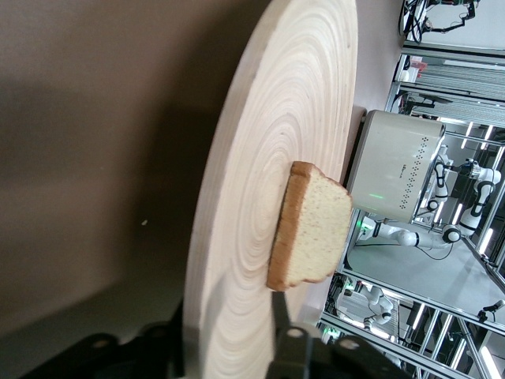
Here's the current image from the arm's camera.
the bread at pixel (312, 227) forward offset from fingertips along the approach axis = 9.5 centimetres
the bread at pixel (312, 227) lateral side vs the fingertips = right
